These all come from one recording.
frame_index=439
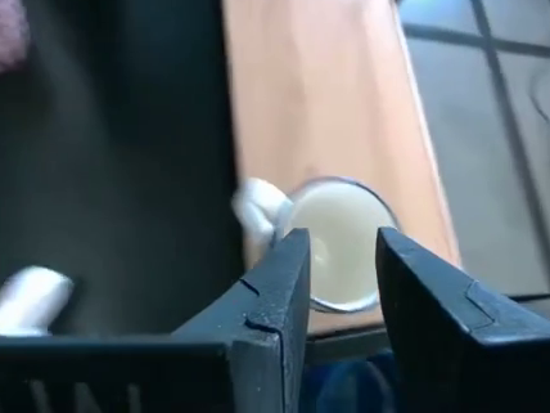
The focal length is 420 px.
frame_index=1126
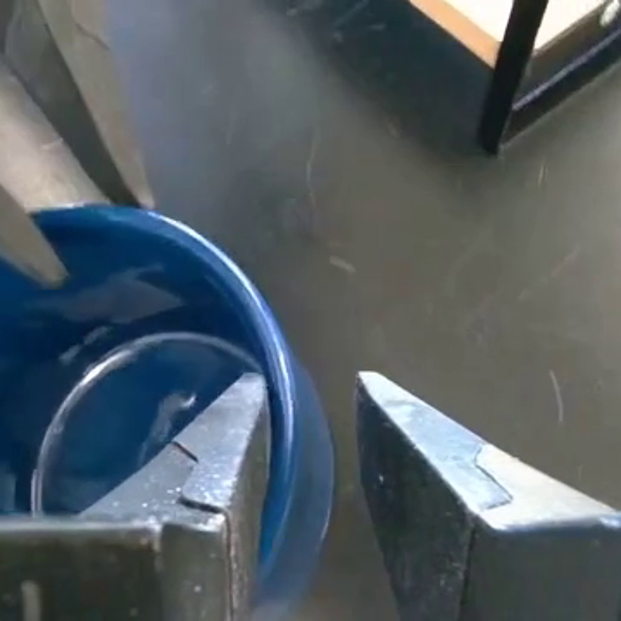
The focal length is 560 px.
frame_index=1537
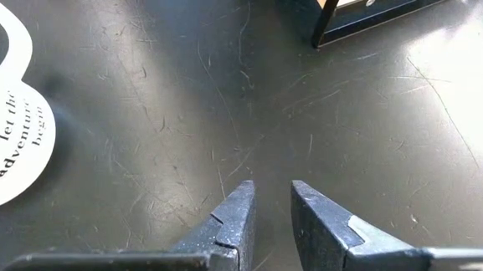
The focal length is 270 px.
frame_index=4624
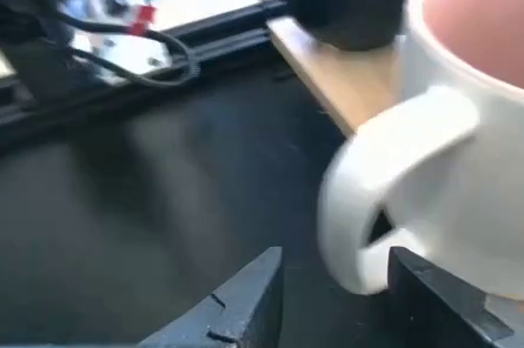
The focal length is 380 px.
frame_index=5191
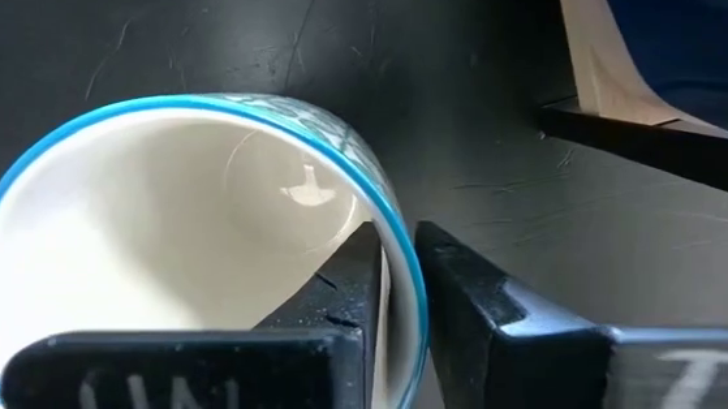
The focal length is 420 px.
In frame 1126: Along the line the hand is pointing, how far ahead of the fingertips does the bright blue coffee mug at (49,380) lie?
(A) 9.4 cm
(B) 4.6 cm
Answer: (B)
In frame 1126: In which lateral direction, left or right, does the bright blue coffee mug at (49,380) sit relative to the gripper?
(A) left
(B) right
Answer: (A)
